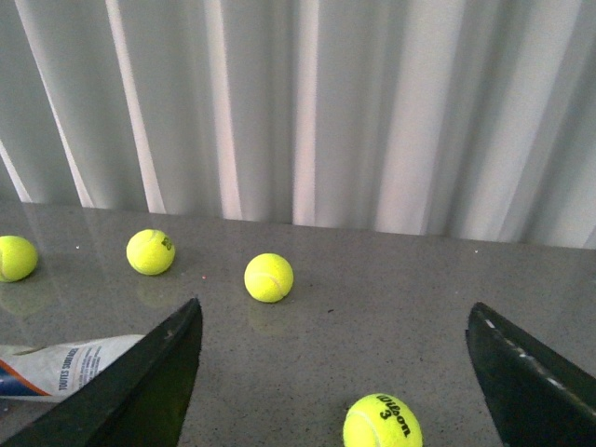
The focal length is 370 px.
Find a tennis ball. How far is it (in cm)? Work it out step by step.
Position in the image: (381, 422)
Endpoints: (345, 419), (416, 419)
Apparent span = 416 − 345 = 71 px
Physical span ≈ 6.1 cm
Distance from the camera = focal length × physical span ÷ apparent span = 370 × 6.1 ÷ 71 = 31.8 cm
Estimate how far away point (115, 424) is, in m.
0.06
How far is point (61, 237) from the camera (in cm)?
66.2
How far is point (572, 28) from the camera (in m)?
0.51
